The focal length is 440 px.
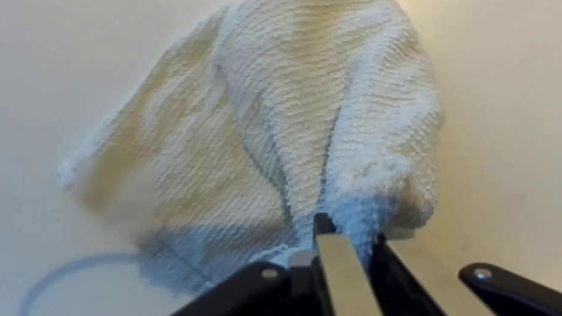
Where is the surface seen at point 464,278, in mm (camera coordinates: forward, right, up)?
(122, 50, -33)

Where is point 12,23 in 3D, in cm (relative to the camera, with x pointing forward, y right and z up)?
(30.7, -18.7, 9.4)

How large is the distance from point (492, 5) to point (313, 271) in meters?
0.235

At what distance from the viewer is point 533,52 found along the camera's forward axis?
28.2 centimetres

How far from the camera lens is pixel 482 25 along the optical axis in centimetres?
28.3

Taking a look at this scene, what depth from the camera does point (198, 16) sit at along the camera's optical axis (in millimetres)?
296

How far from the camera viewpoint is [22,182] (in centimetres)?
32.7

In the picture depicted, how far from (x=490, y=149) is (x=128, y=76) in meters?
0.247

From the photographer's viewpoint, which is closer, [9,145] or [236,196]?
[236,196]

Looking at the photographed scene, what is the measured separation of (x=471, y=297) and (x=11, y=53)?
13.06 inches

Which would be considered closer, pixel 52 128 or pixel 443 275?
pixel 443 275

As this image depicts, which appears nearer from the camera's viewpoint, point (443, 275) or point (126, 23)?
point (443, 275)

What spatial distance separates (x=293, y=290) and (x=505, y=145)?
0.228m

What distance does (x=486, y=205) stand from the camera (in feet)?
0.981

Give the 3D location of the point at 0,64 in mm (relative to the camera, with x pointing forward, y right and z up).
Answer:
(313, -200, 67)

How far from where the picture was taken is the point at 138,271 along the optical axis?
0.332 metres

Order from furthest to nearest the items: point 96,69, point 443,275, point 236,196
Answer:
1. point 96,69
2. point 236,196
3. point 443,275

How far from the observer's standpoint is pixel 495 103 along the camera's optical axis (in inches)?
11.36

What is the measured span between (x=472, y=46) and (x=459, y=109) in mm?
39

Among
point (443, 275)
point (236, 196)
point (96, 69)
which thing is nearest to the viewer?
point (443, 275)

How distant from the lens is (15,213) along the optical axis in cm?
33.3

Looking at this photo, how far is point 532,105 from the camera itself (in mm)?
287

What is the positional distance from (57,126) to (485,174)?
299mm
